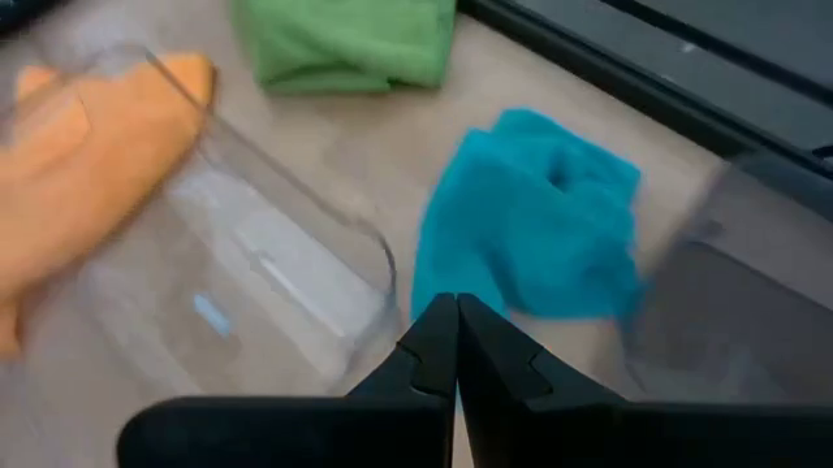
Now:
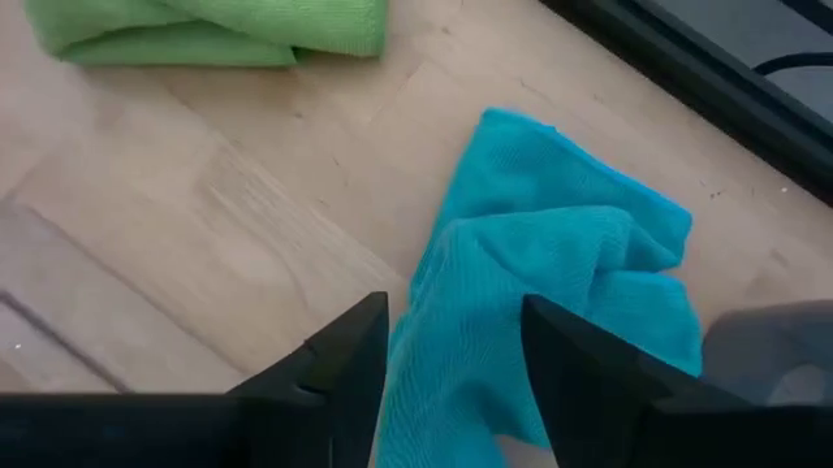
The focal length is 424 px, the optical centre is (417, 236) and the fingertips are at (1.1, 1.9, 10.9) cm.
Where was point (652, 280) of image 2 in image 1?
[598, 187]
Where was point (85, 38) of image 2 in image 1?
[280, 74]
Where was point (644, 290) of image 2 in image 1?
[593, 192]
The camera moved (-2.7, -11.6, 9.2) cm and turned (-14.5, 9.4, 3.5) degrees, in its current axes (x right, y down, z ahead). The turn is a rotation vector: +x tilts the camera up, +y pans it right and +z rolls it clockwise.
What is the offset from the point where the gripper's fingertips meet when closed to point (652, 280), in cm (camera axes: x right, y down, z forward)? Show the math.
Match in image 1: (598, 187)
Lens distortion: small
Without the rotation = (598, 187) rotated by (14.5, -9.4, -3.5) degrees = (523, 69)
Shift in y = 69 - 280 = -211 px
Pixels from centre = 69 - 236 = -167 px
Depth = (focal length * move down - pixels from centre * move ahead) / shift = (424 * (-11.6) - (-167) * 9.2) / (-211) = (-4918.4 - (-1536.4)) / (-211) = -3382 / (-211) = 16.0 cm
Right of the camera = (x - centre x) * depth / focal length = (652 - 417) * 16.0 / 424 = 8.9 cm
Down from the camera = (y - centre y) * depth / focal length = (280 - 236) * 16.0 / 424 = 1.7 cm
Offset = (right, down, depth) - fingertips = (8.9, 1.7, 16.0) - (1.1, 1.9, 10.9) = (7.8, -0.2, 5.1) cm
Between the fingers? no
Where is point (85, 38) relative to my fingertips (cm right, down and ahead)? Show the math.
Match in image 1: (280, 74)
Lens distortion: small
Without the rotation = (280, 74) rotated by (14.5, -9.4, -3.5) degrees = (153, -72)
Shift in y = -72 - 38 = -110 px
Pixels from centre = -72 - 236 = -308 px
Depth = (focal length * move down - pixels from centre * move ahead) / shift = (424 * (-11.6) - (-308) * 9.2) / (-110) = (-4918.4 - (-2833.6)) / (-110) = -2084.8 / (-110) = 19.0 cm
Right of the camera: about -15.1 cm
Down from the camera: about -9.0 cm
Offset = (right, down, depth) - fingertips = (-15.1, -9.0, 19.0) - (1.1, 1.9, 10.9) = (-16.2, -10.9, 8.1) cm
Between the fingers? no
